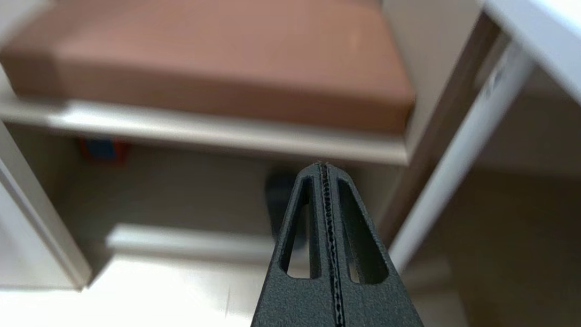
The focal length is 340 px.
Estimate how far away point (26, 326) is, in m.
0.717
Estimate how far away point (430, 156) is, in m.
0.577
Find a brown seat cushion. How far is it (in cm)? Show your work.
Position in the image: (290, 60)
Endpoints: (20, 29), (404, 68)
Apparent span = √((404 - 20)² + (68 - 29)²) = 386 px
Physical span ≈ 63.6 cm
Distance = focal length × physical span / apparent span = 340 × 63.6 / 386 = 56.0 cm
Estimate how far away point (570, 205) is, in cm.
112.4
